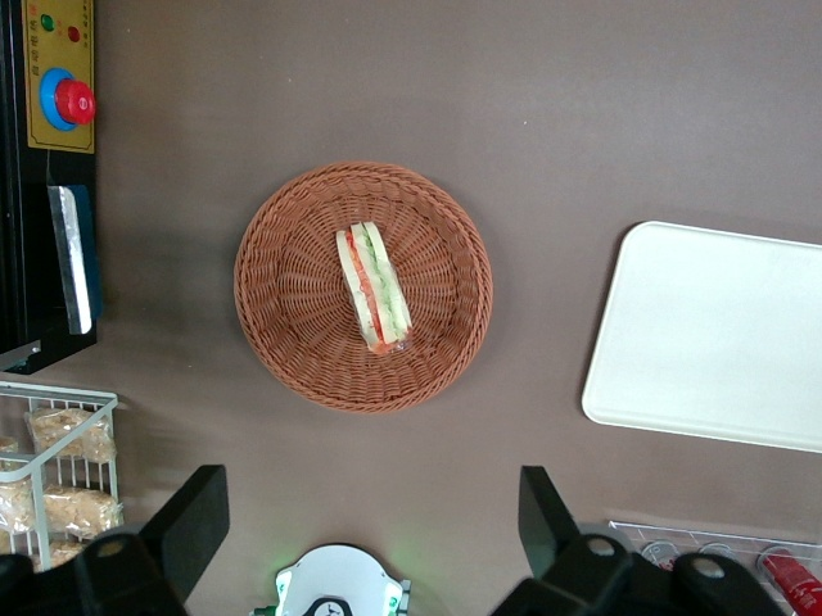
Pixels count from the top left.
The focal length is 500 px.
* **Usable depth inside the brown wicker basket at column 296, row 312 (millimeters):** 45mm
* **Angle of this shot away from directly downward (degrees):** 16 deg
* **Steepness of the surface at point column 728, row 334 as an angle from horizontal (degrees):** 0 deg
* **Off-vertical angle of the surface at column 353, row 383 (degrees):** 42 deg
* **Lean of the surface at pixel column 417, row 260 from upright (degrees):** 90 deg
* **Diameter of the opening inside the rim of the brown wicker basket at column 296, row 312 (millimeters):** 274mm
